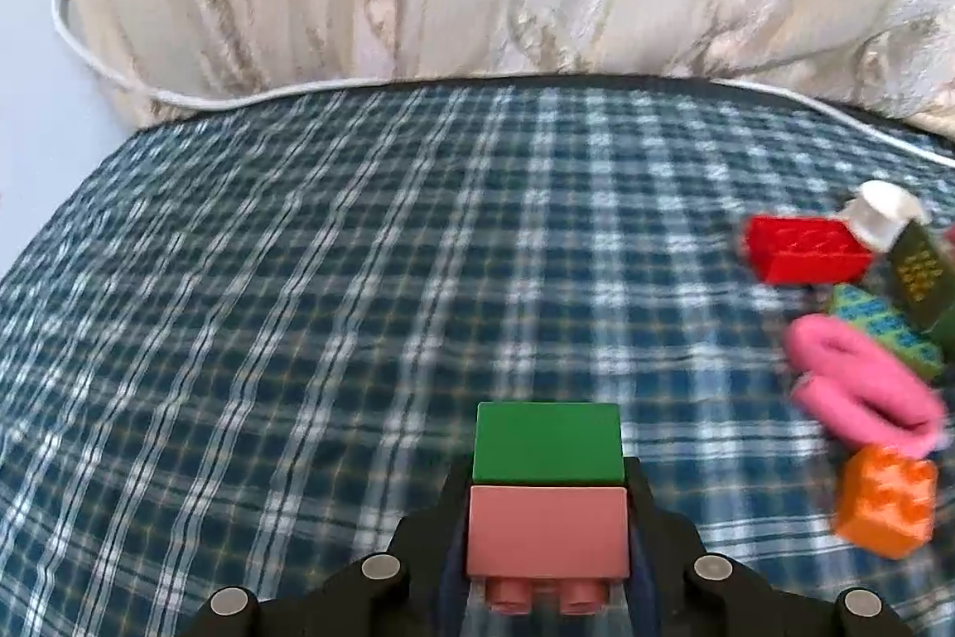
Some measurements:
Operator: The orange block at <889, 491> or the green block at <525, 442>, farther from camera?
[a] the green block
[b] the orange block
Robot: b
Operator: So how long's the green block at <525, 442>?
[a] 8 mm
[b] 32 mm
[c] 15 mm
[d] 4 mm
Robot: b
Operator: how far apart the green block at <525, 442> and the orange block at <889, 491>
[a] 128 mm
[b] 62 mm
[c] 15 mm
[d] 30 mm
Robot: a
